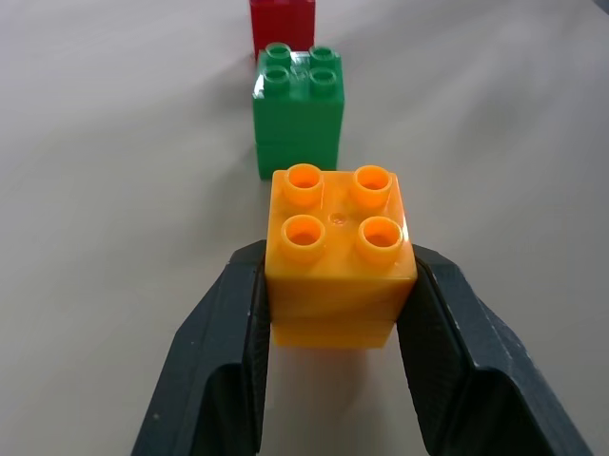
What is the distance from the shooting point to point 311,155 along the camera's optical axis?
0.145 metres

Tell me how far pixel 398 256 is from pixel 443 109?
124 millimetres

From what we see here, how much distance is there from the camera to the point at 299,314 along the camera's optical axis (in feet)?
0.290

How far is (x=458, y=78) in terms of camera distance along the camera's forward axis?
0.634ft

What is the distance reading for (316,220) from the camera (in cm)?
7.9

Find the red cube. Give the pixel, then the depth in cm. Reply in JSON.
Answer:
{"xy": [282, 25], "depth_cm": 18.5}

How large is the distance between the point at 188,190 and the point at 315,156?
52 millimetres

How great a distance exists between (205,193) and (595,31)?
24.7 cm

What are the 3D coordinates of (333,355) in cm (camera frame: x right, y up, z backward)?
(0.7, -3.2, -9.5)

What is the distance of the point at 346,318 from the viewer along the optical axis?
0.089m

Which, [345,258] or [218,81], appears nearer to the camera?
[345,258]

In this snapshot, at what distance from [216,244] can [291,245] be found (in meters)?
0.063

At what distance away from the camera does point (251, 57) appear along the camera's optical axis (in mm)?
212

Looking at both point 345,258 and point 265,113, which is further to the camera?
point 265,113

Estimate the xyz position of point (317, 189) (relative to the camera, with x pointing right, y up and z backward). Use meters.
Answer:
(0.003, 0.009, -0.086)

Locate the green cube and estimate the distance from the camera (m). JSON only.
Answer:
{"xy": [296, 114], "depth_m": 0.130}

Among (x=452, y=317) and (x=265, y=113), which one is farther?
(x=265, y=113)

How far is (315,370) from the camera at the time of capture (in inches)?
3.64

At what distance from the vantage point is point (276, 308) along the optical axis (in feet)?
0.284

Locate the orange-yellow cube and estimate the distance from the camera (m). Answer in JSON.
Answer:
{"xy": [334, 257], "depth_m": 0.079}
